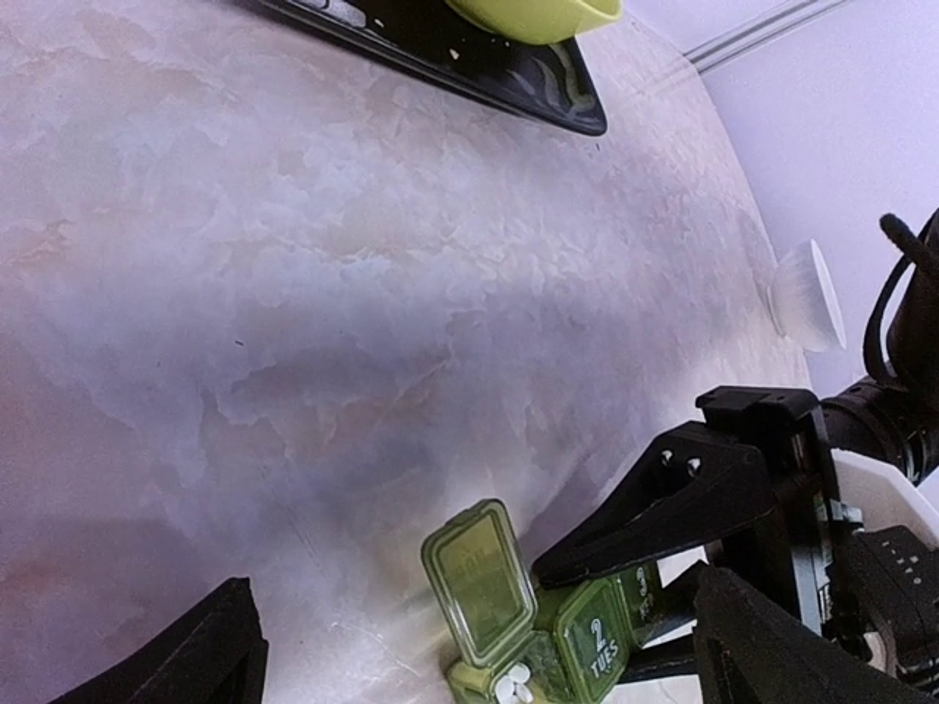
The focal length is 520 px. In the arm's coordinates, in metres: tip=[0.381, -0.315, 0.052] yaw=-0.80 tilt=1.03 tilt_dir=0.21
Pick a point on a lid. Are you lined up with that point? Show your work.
Lid: at (480, 583)
Going straight down, the gripper lands at: (366, 590)
Error right in the image ≈ 0.020 m
Error up in the image ≈ 0.002 m
Image right, in the arm's axes = (cos(yaw), sin(yaw)) = (cos(-0.80), sin(-0.80)) = (0.697, -0.717)
Image up, in the arm's axes = (-sin(yaw), cos(yaw)) = (0.717, 0.697)
Move = error right × image right + error up × image up = 0.020 × (0.697, -0.717) + 0.002 × (0.717, 0.697) = (0.015, -0.013) m
Goal = tip + move = (0.381, -0.315) + (0.015, -0.013) = (0.396, -0.328) m
Distance to move = √(0.015² + (-0.013)²) = 0.01985 m
Lined up (within 0.02 m)? 0.01985 < 0.02, so yes
